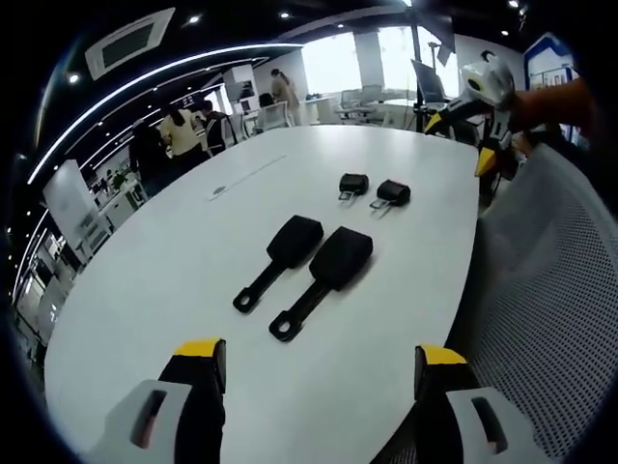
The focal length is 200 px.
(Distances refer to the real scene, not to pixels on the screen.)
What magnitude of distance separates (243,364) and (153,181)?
2177 mm

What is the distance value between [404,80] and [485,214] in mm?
4187

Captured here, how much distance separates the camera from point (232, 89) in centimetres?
346.6

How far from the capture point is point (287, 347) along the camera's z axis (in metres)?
0.20

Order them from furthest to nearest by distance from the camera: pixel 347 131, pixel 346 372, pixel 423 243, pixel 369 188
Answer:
pixel 347 131
pixel 369 188
pixel 423 243
pixel 346 372

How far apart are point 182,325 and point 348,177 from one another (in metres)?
0.38

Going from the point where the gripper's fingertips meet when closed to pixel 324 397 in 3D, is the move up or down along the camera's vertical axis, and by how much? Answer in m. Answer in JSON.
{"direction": "down", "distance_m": 0.083}

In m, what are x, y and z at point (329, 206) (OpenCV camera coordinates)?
(0.021, -0.072, 0.361)

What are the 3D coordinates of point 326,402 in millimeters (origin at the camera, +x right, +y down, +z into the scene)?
(8, 145, 152)

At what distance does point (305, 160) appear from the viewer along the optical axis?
53.8 centimetres

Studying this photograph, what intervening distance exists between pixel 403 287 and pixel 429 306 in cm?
4.0

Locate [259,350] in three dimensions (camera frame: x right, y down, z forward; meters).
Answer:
(-0.064, 0.113, 0.199)

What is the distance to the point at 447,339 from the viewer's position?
17.9 cm

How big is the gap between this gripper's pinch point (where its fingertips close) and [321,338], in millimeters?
93

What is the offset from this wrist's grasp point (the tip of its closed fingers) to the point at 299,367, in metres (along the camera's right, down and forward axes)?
(-0.022, 0.063, 0.066)

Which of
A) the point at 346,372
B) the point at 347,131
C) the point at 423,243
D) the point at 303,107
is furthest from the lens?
the point at 303,107

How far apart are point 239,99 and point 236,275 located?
5187 mm

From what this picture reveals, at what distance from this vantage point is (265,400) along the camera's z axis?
159 mm

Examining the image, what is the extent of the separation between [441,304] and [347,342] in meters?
0.12

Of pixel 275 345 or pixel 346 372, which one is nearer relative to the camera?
pixel 346 372

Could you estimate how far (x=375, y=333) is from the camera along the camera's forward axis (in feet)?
0.64

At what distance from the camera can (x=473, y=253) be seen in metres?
0.25

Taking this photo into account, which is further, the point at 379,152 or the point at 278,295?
the point at 379,152

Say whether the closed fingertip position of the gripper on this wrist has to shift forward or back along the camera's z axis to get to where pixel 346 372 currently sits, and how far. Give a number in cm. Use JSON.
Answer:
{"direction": "forward", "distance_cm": 5.5}

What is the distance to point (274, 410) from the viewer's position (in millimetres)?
151

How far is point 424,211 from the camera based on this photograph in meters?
0.31
